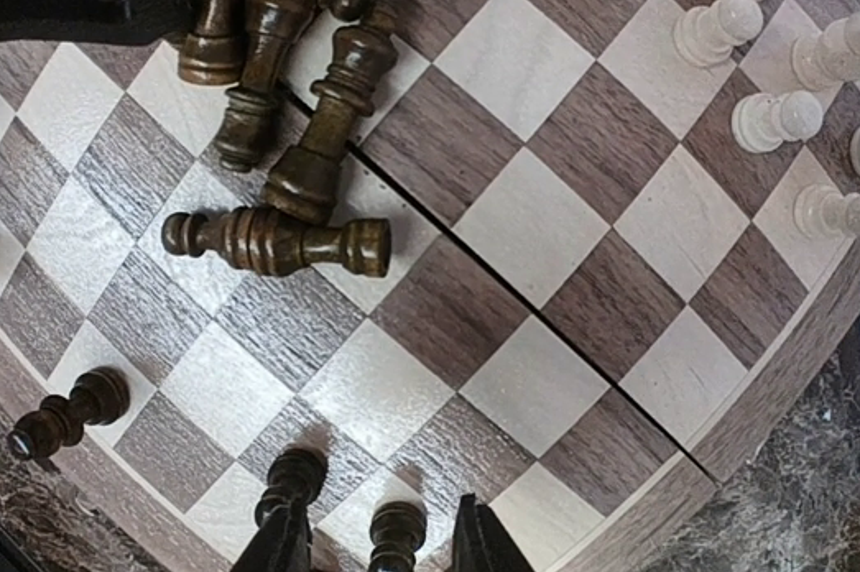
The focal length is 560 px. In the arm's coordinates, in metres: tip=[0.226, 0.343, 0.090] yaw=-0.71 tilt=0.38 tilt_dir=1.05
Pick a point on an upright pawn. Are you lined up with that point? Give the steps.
Upright pawn: pixel (395, 543)
Where the gripper would land: (396, 426)
Error right in the picture ≈ 0.001 m
Error up in the picture ≈ -0.027 m
Picture right, in the arm's axes = (cos(yaw), sin(yaw)) = (cos(-0.71), sin(-0.71)) = (0.758, -0.652)
Picture up, in the arm's axes = (-sin(yaw), cos(yaw)) = (0.652, 0.758)
Move = error right × picture right + error up × picture up = 0.001 × (0.758, -0.652) + (-0.027) × (0.652, 0.758) = (-0.017, -0.021) m
Target = tip + move = (0.226, 0.343) + (-0.017, -0.021) = (0.209, 0.322) m
Distance to move = √((-0.017)² + (-0.021)²) = 0.027 m
Lined up (within 0.02 m)? 0.027 ≥ 0.02, so no
